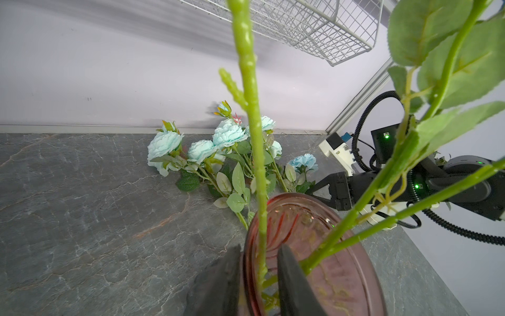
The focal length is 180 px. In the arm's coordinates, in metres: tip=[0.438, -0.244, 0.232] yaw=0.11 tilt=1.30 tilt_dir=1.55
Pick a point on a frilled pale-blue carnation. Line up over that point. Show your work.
Frilled pale-blue carnation: pixel (228, 133)
Going straight down, the gripper lands at: (253, 256)
Gap right in the picture ~ 0.002 m
Gap up in the picture ~ 0.253 m
Picture right, in the arm's axes = (cos(yaw), sin(yaw)) = (cos(0.11), sin(0.11)) = (0.994, 0.110)
Picture up, in the arm's axes = (-sin(yaw), cos(yaw)) = (-0.110, 0.994)
Move = gap right * picture right + gap up * picture up = 0.002 * (0.994, 0.110) + 0.253 * (-0.110, 0.994) = (-0.026, 0.252) m
Goal = tip + move = (0.438, -0.244) + (-0.026, 0.252) = (0.412, 0.008) m
Length of the move = sqrt((-0.026)**2 + 0.252**2) = 0.253 m
Lined up already (within 0.02 m)? 0.253 >= 0.02, so no
